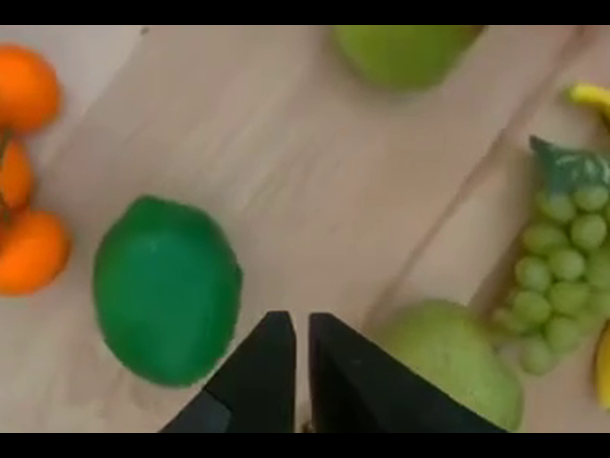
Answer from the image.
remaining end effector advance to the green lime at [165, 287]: 13.9 cm
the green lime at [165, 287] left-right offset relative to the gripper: left by 4.3 cm
